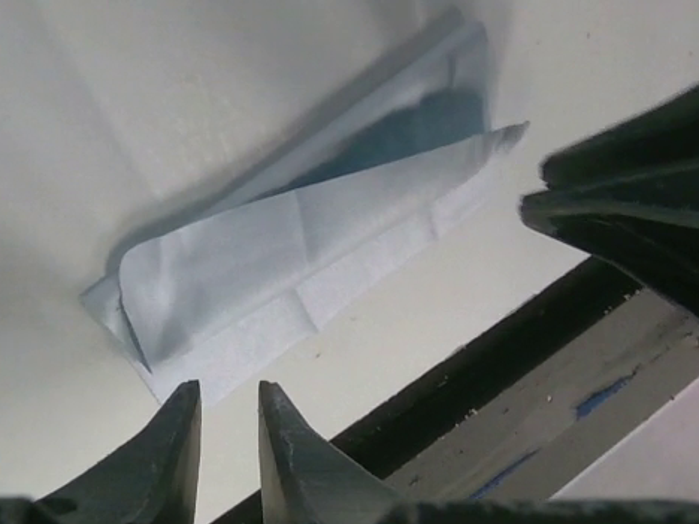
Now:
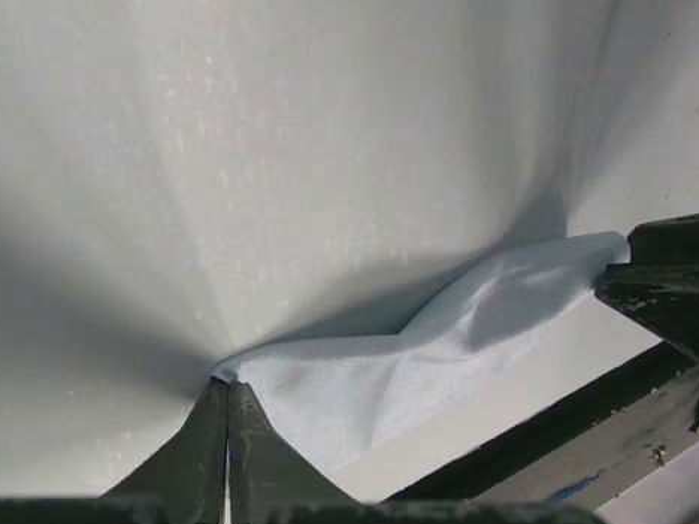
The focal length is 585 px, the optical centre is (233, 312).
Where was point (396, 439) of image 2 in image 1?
[355, 339]
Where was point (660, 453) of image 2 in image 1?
out of view
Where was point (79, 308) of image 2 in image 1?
out of view
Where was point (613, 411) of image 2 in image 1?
[625, 296]
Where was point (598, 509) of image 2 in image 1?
[654, 416]
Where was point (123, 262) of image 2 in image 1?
out of view
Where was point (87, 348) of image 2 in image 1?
out of view
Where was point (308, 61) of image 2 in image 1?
out of view
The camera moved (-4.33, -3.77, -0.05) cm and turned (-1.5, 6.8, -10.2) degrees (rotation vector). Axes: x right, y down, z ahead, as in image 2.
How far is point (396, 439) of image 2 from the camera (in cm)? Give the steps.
Match in image 1: (355, 339)
Lens distortion: small
With the camera's turn undone = (355, 339) rotated by (1.5, -6.8, 10.2) degrees = (279, 338)
Shift in x = 279 - 396 = -117 px
Pixels from centre = 279 - 233 = 46 px
Depth = (focal length · move right - pixels from centre · move ahead) / shift = (585 · (-4.33) - 46 · (-0.05)) / (-117) = (-2533.05 - (-2.3)) / (-117) = -2530.75 / (-117) = 21.6 cm
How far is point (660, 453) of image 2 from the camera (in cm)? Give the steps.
Match in image 1: out of view, so can't triangulate
Depth ≈ 37.5 cm
